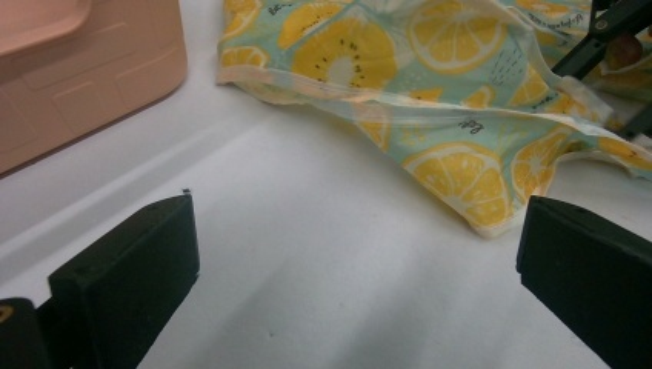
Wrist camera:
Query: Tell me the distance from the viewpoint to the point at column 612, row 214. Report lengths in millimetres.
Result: about 163 millimetres
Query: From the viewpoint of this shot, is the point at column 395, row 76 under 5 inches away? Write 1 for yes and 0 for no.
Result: 0
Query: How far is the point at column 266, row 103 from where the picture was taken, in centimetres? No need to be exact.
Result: about 18 centimetres
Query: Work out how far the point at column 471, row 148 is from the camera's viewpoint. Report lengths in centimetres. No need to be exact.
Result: about 15 centimetres
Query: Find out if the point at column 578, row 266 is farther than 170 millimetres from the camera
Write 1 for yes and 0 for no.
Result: 0
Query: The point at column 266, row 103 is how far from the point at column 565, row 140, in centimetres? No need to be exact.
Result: about 15 centimetres
